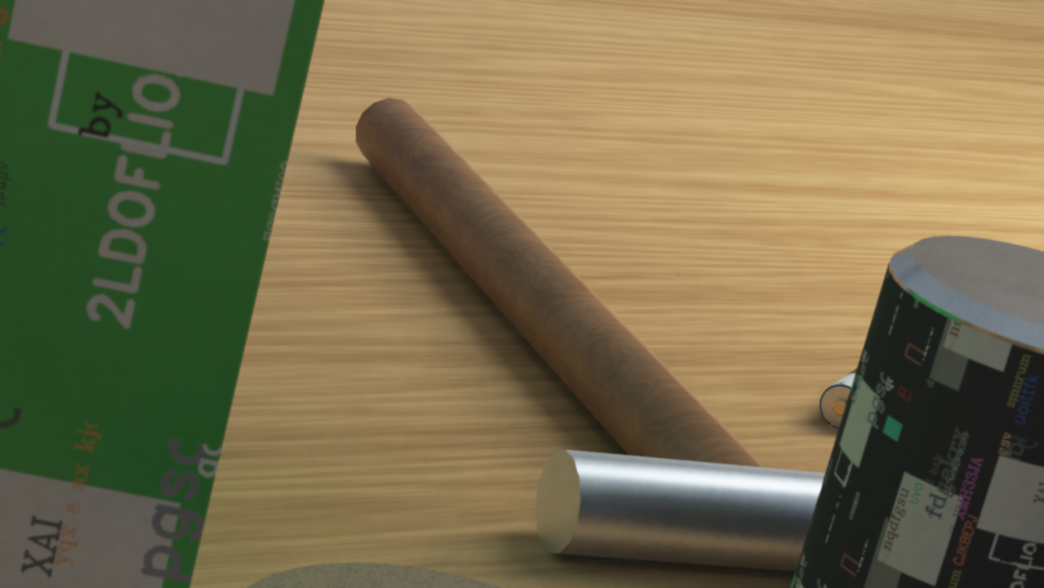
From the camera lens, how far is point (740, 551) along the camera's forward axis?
2.421 feet

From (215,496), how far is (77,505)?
0.128 metres

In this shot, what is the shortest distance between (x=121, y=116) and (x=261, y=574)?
155 millimetres

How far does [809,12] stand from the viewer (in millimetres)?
1490

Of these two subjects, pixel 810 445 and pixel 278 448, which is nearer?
pixel 278 448

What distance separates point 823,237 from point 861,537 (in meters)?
0.429

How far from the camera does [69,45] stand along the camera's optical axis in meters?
0.552

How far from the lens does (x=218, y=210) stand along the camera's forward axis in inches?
22.28

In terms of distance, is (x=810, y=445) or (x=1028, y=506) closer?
(x=1028, y=506)

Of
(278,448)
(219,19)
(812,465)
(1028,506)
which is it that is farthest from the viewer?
(812,465)

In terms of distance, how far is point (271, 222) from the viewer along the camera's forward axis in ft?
1.863

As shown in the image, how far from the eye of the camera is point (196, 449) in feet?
1.911

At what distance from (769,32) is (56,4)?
35.27 inches

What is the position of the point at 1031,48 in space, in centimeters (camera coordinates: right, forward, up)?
(27.7, 154.9, 13.4)

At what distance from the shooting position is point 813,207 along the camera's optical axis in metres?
1.118

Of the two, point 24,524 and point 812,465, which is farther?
point 812,465

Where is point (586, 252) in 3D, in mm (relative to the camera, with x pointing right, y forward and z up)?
(22, 986, 14)

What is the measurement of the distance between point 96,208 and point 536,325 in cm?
30.6

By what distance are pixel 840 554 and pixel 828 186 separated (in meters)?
0.502

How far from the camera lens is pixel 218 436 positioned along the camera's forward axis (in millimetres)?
582

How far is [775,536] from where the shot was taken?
2.425 feet

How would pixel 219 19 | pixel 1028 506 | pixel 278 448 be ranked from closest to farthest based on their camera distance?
pixel 219 19 < pixel 1028 506 < pixel 278 448

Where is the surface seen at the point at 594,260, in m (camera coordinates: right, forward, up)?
(0.025, 0.980, 0.012)
